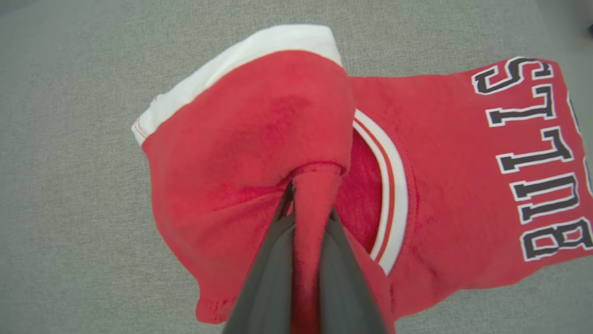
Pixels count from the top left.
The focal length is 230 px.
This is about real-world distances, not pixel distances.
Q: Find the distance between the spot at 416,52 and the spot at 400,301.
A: 196 millimeters
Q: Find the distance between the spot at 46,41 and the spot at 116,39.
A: 95 millimeters
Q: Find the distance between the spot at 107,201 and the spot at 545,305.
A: 373 millimeters
